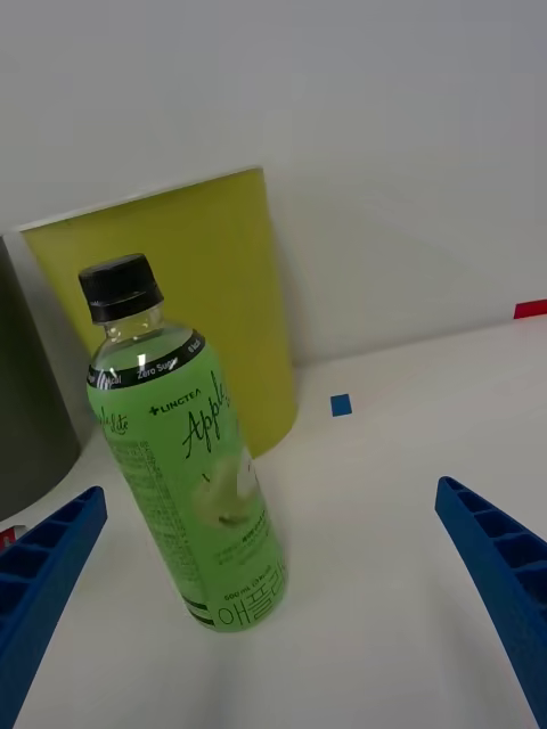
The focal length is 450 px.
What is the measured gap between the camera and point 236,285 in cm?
33.5

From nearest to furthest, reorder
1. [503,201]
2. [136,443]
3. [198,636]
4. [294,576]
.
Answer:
[136,443] → [198,636] → [294,576] → [503,201]

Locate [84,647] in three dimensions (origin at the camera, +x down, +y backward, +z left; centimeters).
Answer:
(16.9, -26.4, 11.2)

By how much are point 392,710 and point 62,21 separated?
547 mm

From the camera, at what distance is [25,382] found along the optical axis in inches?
15.79

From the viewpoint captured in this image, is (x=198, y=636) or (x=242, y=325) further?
(x=242, y=325)

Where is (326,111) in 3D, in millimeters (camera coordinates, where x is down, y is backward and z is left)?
(-240, -417, -51)

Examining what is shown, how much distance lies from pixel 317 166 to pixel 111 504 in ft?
1.21

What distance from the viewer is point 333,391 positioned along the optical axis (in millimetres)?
468

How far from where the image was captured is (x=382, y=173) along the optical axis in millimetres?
444

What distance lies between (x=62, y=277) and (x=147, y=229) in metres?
0.08

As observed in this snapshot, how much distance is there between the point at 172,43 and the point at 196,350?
0.34m

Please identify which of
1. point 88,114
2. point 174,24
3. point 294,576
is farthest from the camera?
point 88,114

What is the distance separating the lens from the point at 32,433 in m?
0.41

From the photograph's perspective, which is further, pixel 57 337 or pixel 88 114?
pixel 57 337

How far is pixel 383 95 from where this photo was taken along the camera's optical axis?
0.41 meters

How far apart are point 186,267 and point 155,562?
207 millimetres

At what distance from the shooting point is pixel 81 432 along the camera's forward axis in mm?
520

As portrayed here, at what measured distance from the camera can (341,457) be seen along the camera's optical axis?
0.37 metres

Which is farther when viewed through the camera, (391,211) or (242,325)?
(391,211)

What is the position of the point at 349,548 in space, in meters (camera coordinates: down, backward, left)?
(0.117, -0.284, -0.049)

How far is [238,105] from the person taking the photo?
1.357 ft

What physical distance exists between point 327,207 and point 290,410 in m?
0.21
